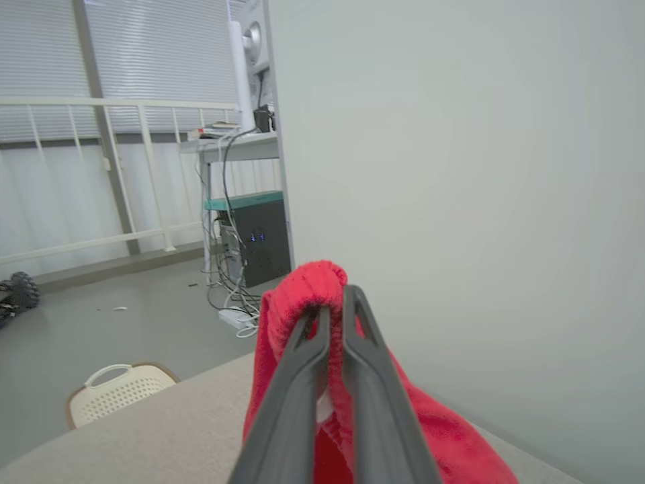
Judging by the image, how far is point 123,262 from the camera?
172.2cm

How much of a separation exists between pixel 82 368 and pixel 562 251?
1339mm

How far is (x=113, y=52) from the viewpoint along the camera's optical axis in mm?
1472

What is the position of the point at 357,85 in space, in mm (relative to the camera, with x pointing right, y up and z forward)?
(67, 305, 641)

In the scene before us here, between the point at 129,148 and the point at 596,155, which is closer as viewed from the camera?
the point at 596,155

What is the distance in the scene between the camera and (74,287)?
166.2 centimetres

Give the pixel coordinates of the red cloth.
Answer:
[305, 290]

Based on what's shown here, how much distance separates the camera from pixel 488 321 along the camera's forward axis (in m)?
0.57

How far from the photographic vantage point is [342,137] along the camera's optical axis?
706mm

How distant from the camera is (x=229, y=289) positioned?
4.848 feet

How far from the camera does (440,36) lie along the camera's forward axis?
497mm

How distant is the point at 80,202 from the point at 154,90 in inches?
25.09

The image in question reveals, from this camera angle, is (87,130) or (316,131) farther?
(87,130)

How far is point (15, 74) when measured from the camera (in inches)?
52.03

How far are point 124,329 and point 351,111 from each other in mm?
1187

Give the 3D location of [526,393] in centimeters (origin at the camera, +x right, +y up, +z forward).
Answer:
(34.4, -25.6, 54.7)

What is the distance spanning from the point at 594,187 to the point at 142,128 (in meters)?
1.76

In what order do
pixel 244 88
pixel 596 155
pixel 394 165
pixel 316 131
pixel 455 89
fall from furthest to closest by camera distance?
pixel 244 88 > pixel 316 131 > pixel 394 165 > pixel 455 89 > pixel 596 155
